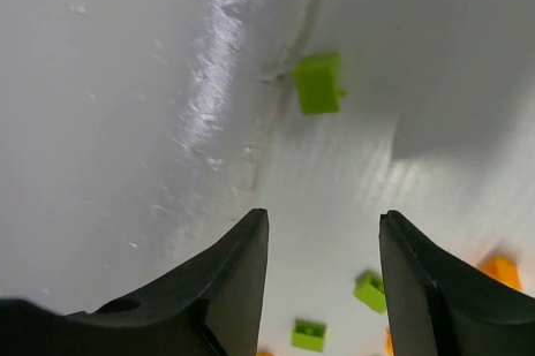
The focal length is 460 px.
(1) In standard image coordinates, where y grows downward, which of the green brick at <308, 334> or the green lego at <316, 74> has the smaller y value? Return JSON.
Solution: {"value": "the green lego"}
(2) With depth measured from the camera, does `depth(the green brick at <308, 334>) > depth(the green lego at <316, 74>)` hold? Return JSON.
Solution: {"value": "yes"}
(3) A laser rangefinder at the camera fires one pulse that strikes both the green brick at <308, 334> and the green lego at <316, 74>. Does the reflection off the green brick at <308, 334> come back later? Return JSON.
Solution: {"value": "yes"}
